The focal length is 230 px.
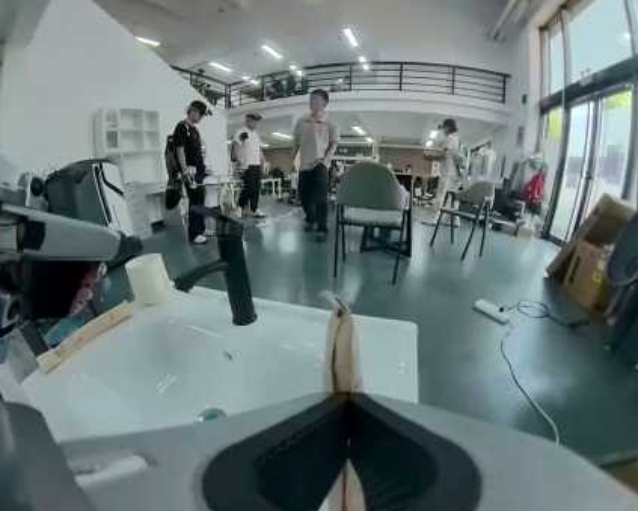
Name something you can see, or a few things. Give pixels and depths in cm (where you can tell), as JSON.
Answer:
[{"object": "cup", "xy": [148, 279], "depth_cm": 44.2}, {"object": "pale wooden toothbrush", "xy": [341, 342]}]

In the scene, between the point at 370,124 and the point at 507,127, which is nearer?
the point at 507,127

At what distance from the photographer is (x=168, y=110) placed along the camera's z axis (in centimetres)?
327.5

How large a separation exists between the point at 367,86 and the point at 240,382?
6729 mm

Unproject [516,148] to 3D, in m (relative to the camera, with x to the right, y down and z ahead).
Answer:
(4.099, -2.450, 3.612)

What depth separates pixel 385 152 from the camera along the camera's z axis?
5.85m

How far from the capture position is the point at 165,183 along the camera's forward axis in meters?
3.37

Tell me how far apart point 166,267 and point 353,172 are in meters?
1.85

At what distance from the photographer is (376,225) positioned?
1.52 m

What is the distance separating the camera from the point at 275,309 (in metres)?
0.42

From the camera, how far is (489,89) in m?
3.97

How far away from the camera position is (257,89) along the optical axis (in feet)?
19.39

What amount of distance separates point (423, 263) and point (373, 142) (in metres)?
4.99

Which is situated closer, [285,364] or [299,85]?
[285,364]

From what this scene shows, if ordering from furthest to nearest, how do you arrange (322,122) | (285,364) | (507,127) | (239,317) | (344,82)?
(344,82)
(507,127)
(322,122)
(239,317)
(285,364)

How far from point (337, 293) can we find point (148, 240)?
9.404ft

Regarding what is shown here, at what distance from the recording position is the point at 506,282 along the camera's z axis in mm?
1495

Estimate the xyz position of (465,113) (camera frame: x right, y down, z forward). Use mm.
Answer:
(3335, -3509, 4358)
